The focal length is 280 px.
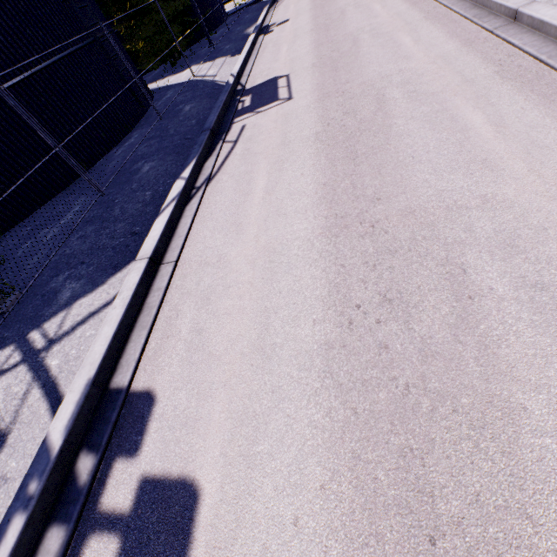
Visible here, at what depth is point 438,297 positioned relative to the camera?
291 centimetres

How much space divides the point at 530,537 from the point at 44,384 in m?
6.05

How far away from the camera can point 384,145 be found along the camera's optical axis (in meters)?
4.92

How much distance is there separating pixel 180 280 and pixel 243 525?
3.35 m

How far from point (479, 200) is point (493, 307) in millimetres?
1562

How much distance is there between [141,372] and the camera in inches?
146

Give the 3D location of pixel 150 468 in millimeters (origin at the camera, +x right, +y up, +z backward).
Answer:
(-1321, -1970, -2885)

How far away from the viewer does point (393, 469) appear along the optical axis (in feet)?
7.20

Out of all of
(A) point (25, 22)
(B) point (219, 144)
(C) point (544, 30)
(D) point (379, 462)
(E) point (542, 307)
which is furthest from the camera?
(A) point (25, 22)

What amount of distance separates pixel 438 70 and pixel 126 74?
13.2 metres

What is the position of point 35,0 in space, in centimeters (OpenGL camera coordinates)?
(-794, 907, -909)

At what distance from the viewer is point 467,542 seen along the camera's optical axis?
1.83 metres

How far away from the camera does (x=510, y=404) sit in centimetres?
218

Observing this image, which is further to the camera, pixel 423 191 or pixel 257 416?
pixel 423 191

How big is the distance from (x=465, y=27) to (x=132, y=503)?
1095 centimetres

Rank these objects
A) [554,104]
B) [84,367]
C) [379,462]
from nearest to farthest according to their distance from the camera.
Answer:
[379,462] → [84,367] → [554,104]

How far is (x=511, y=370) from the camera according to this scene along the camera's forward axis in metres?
2.31

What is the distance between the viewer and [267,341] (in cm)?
332

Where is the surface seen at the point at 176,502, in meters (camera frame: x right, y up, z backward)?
(-0.96, -2.10, -2.60)

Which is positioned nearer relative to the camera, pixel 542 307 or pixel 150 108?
pixel 542 307

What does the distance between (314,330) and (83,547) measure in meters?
3.05

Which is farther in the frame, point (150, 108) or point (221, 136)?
point (150, 108)

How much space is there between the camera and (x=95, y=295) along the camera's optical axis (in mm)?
5484
